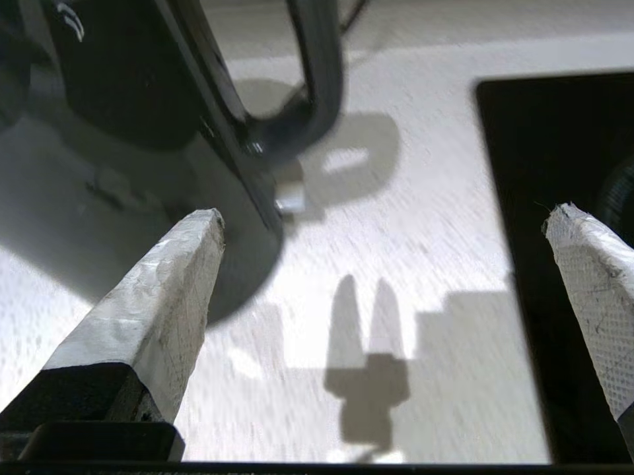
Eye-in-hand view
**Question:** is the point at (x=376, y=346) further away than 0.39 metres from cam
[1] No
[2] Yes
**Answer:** 1

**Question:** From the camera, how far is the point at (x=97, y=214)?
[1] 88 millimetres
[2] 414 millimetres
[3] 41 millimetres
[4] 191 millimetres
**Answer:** 4

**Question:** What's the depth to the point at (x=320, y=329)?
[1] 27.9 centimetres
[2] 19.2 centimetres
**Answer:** 1

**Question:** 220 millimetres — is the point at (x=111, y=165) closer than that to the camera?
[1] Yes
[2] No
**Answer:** 1

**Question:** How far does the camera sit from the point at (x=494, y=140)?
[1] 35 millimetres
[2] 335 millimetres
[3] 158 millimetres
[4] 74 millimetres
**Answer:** 2

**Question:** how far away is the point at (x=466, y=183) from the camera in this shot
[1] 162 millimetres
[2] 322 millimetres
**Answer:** 2

